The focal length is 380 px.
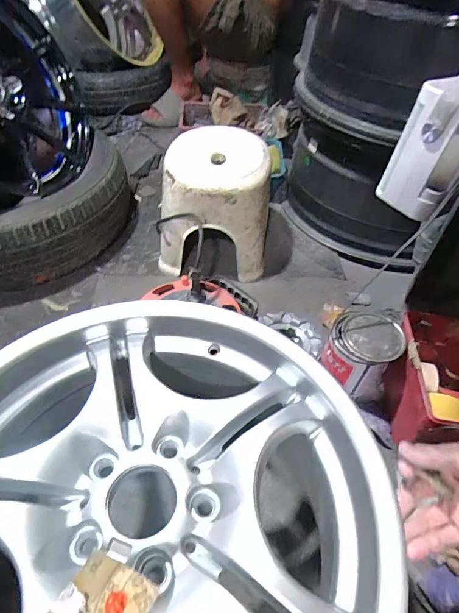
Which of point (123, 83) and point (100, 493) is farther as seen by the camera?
point (123, 83)

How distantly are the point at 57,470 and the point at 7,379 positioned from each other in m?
0.135

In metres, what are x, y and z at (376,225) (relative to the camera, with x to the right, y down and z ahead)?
(0.337, -0.185, 0.867)

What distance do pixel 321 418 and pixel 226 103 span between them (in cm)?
110.8

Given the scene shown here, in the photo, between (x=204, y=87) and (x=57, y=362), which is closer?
(x=57, y=362)

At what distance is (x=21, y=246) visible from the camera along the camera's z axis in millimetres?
713

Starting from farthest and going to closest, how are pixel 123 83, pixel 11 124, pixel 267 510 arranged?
pixel 123 83 > pixel 11 124 > pixel 267 510

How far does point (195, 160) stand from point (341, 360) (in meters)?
0.491

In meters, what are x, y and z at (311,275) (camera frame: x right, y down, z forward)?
(0.189, -0.071, 0.874)

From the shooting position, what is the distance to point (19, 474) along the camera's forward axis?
359mm

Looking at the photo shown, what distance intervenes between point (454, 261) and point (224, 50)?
3.301 feet

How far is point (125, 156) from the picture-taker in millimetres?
1150

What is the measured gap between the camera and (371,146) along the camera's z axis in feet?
2.430

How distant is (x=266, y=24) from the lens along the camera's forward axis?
1.104 meters

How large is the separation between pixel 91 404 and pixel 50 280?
50.0 centimetres

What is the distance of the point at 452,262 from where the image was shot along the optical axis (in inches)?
23.21

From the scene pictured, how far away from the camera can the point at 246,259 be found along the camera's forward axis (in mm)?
810

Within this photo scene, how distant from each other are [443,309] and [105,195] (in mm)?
683

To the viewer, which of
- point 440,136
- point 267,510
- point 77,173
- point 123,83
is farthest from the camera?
point 123,83

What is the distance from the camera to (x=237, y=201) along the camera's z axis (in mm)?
727

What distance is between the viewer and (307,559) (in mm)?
510

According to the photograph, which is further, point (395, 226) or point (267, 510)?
point (395, 226)

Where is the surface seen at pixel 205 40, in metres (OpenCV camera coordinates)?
(-0.073, -0.804, 1.145)
